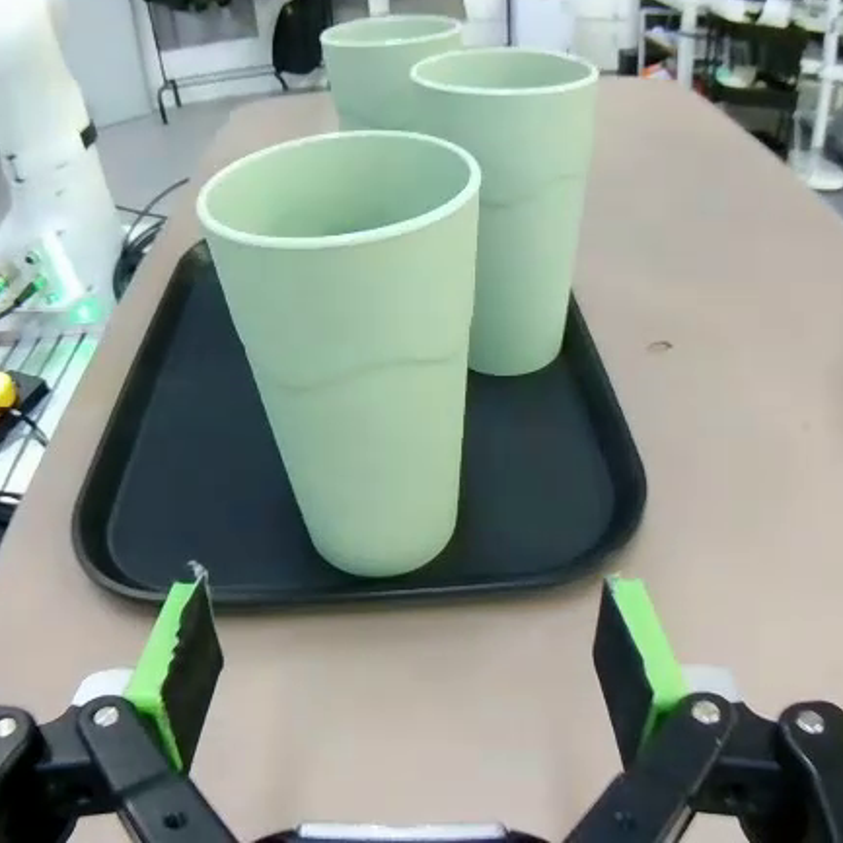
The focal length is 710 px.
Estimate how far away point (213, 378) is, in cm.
40.0
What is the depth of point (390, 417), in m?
0.222
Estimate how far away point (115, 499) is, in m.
0.329
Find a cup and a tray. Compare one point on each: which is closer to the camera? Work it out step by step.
Cup: pixel (335, 331), depth ≈ 19.5 cm
Tray: pixel (187, 483), depth ≈ 33.6 cm
Compare the depths: 19.5 < 33.6
Answer: cup
